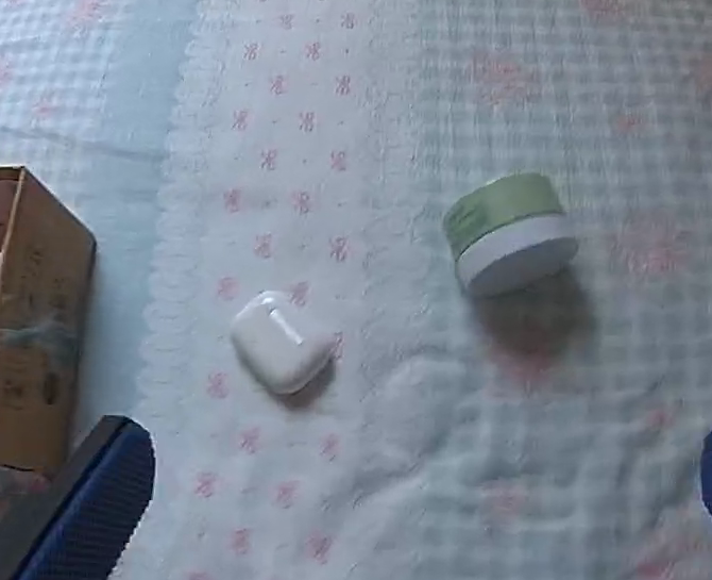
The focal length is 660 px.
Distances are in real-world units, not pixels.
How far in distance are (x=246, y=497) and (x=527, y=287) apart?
0.683 ft

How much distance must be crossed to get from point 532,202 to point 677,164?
0.458 feet

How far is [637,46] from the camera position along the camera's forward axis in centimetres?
42.6

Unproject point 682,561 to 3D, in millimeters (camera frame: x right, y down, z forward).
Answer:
(179, 157, 311)

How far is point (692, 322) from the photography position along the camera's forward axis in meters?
0.357

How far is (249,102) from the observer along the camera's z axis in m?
0.446

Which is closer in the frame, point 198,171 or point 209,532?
point 209,532

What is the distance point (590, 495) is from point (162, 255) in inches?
11.98

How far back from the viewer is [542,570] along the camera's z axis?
0.325m

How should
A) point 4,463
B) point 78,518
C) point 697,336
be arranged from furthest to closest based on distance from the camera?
point 697,336 > point 4,463 > point 78,518

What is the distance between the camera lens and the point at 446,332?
0.382 meters

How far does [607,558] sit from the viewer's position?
321mm

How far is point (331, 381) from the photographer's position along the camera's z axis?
1.254 ft

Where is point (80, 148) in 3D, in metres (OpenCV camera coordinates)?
(-0.210, -0.102, 0.453)

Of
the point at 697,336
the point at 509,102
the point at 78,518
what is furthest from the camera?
the point at 509,102

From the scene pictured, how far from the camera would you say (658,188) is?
38.8cm

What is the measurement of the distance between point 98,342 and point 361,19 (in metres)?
0.299

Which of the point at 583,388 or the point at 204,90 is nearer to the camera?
the point at 583,388

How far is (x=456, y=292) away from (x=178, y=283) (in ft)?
0.583

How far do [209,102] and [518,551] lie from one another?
35.9 centimetres

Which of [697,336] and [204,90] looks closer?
[697,336]

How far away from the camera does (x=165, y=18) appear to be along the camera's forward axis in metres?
0.485

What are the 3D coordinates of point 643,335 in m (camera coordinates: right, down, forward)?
(0.170, 0.029, 0.361)
